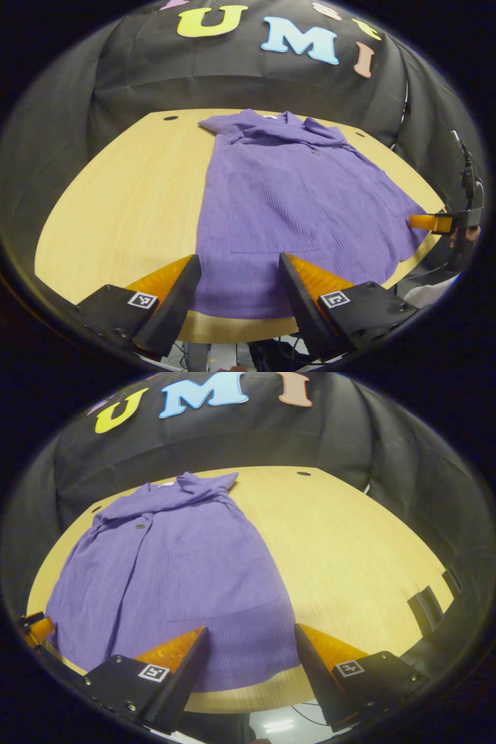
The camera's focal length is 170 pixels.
- depth reading for the wooden desk seen at (127, 195): 8.6 in.
- depth reading for pixel (262, 152): 13.5 in.
- depth reading for the purple button-up garment seen at (292, 206): 9.0 in.
- depth reading for pixel (281, 138): 14.9 in.
- depth reading for pixel (298, 176): 11.3 in.
- depth reading for pixel (348, 282): 3.2 in.
- nearest to cam (pixel (193, 170)|pixel (185, 154)): Pixel (193, 170).
